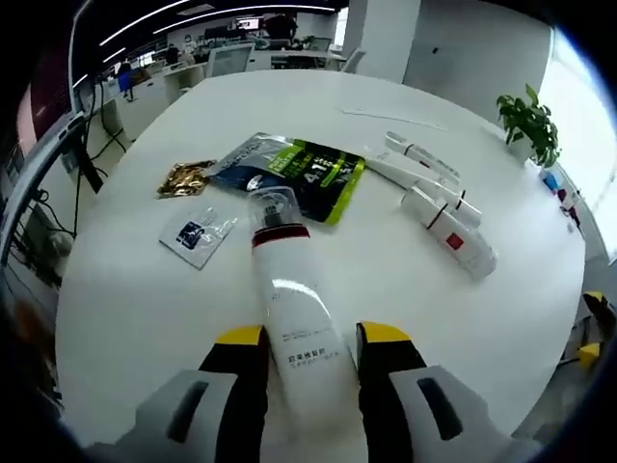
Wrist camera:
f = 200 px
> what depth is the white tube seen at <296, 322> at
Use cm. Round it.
9 centimetres
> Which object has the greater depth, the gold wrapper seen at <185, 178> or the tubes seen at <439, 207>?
the gold wrapper
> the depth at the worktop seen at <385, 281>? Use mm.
151 millimetres
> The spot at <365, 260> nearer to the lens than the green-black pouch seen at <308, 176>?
yes
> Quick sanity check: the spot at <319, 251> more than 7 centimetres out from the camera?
yes
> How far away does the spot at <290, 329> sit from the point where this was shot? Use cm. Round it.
9 centimetres
